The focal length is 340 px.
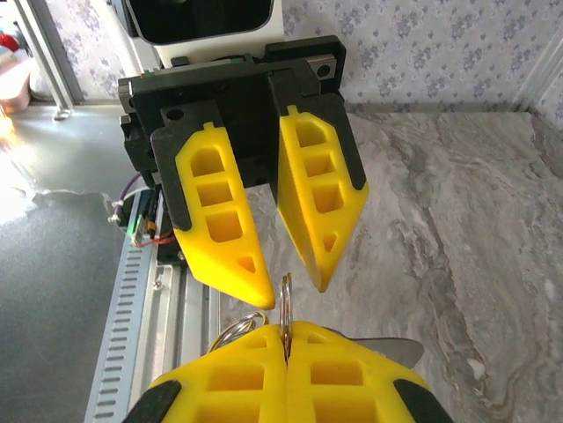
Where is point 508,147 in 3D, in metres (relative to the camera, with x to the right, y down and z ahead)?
(0.454, -0.129, 0.685)

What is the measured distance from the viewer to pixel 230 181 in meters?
0.117

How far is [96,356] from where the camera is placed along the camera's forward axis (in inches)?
14.72

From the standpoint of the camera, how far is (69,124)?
2.089ft

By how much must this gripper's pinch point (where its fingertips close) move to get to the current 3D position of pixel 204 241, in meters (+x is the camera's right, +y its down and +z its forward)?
(-0.026, -0.026, 0.017)

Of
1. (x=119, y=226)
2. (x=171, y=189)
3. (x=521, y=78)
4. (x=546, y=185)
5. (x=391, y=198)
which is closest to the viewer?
(x=171, y=189)

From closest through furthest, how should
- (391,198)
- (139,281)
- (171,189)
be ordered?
(171,189) < (139,281) < (391,198)

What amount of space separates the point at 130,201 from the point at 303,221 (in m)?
0.472

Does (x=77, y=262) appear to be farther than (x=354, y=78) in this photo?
No

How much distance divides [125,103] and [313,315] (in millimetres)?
347

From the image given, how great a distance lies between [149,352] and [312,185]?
345 millimetres

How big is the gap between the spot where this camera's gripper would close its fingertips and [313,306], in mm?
348

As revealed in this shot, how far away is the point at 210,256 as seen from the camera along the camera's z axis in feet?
0.359

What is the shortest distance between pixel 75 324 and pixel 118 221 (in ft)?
0.508

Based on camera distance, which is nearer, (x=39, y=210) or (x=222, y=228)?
(x=222, y=228)

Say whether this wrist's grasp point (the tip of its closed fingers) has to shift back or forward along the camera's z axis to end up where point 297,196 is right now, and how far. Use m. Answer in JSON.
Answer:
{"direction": "forward", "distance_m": 0.030}

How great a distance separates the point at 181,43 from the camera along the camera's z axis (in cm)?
13.9

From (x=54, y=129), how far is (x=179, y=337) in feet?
1.571

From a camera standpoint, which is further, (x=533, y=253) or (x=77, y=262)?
(x=533, y=253)

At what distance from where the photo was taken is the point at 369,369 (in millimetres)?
67

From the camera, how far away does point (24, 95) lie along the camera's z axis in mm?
655

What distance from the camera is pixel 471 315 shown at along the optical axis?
434mm

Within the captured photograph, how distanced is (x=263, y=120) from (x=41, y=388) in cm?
38.1

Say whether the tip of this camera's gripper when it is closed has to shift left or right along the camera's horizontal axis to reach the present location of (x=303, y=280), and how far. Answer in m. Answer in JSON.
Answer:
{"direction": "right", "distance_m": 0.026}

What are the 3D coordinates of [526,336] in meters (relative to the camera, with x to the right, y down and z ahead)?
(0.301, 0.153, 0.420)

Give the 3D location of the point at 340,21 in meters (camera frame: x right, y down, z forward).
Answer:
(0.110, -0.358, 0.643)

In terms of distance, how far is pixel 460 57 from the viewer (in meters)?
0.729
